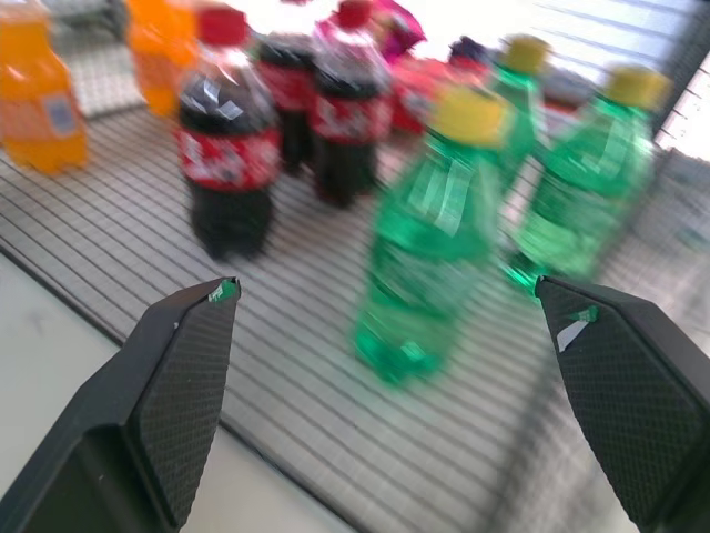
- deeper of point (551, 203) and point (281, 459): point (551, 203)
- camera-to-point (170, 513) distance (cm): 6.6
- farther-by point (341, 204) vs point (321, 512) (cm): 18.7
